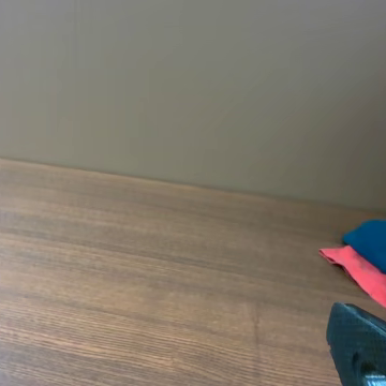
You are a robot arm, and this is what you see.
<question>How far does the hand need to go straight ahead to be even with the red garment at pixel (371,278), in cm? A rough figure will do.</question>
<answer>27 cm or so.</answer>
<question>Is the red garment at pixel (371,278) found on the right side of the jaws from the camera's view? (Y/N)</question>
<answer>Y</answer>
